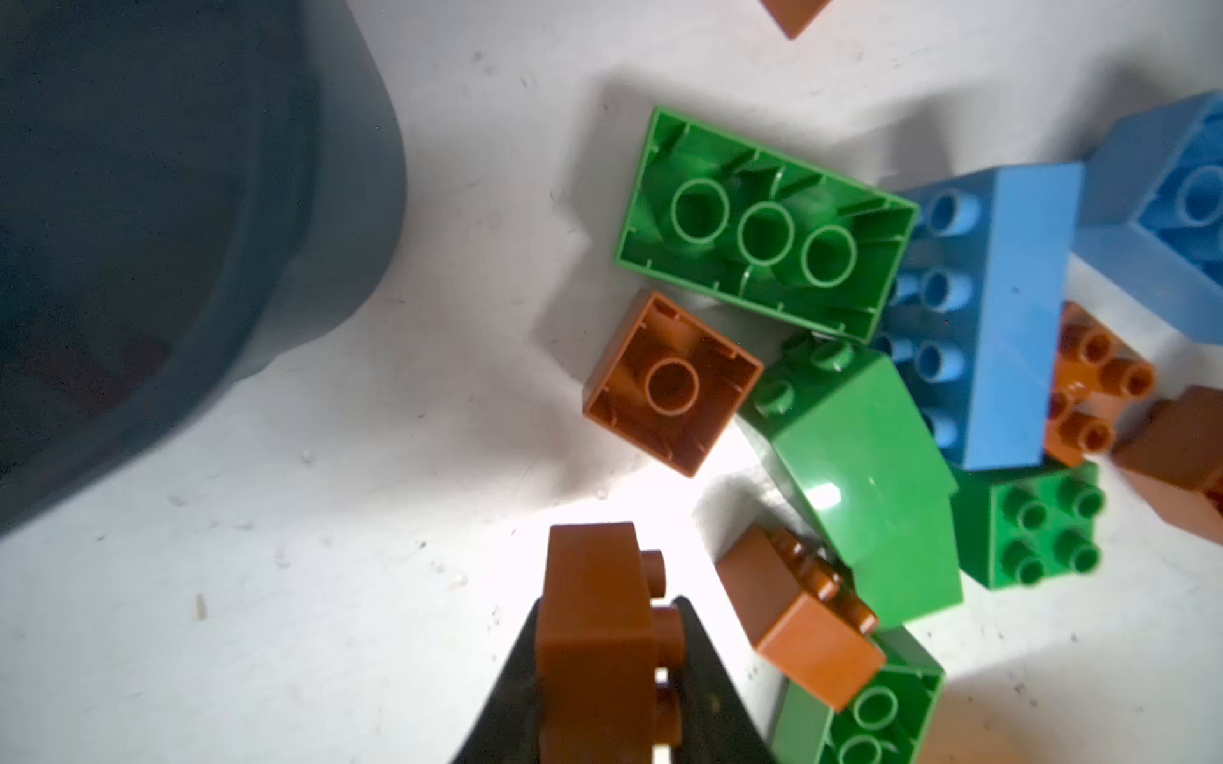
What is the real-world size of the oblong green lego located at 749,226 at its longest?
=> Roughly 2.5 inches.
